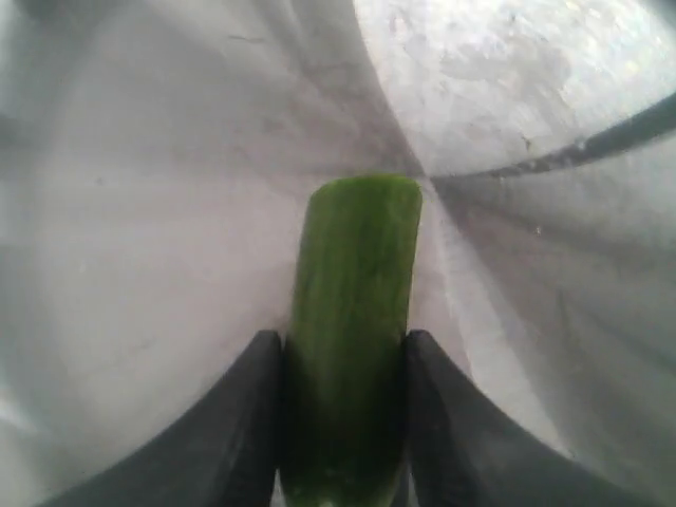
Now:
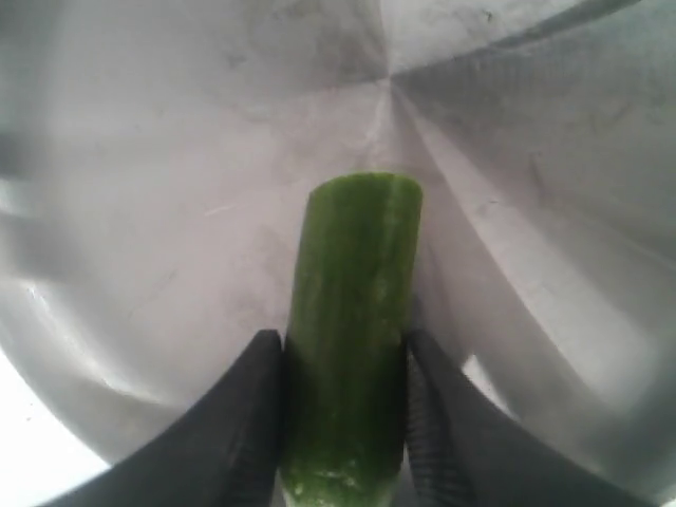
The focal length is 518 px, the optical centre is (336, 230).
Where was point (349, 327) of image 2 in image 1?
moved
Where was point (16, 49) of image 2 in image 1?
[36, 61]
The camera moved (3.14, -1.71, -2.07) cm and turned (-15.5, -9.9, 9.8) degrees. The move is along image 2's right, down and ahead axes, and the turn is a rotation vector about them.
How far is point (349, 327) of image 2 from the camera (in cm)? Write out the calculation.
Match in image 1: it moved, so can't triangulate
Estimated depth ≈ 10.7 cm
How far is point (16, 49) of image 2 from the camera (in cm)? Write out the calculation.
Match in image 1: (36, 61)
Lens distortion: small
Corrected for the turn = (36, 61) rotated by (15.5, 9.9, -9.8) degrees = (83, -38)
Disparity in y = -38 − 49 = -87 px
Pixels from centre = -38 − 230 = -268 px
Depth = (focal length × move down − pixels from centre × move ahead) / disparity = (518 × (-1.71) − (-268) × (-2.07)) / (-87) = (-885.78 − 554.76) / (-87) = -1440.54 / (-87) = 16.6 cm
